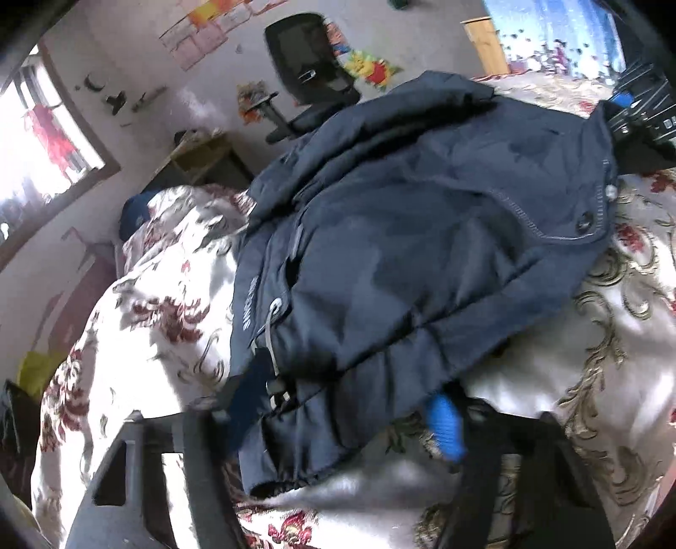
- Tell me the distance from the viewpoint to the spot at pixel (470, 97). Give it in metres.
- around 0.261 metres
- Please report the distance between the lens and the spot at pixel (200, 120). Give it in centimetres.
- around 144.5 centimetres
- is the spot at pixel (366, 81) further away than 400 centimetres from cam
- no
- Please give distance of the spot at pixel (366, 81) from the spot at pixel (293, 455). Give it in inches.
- around 85.7 inches
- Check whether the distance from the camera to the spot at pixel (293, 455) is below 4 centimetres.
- no
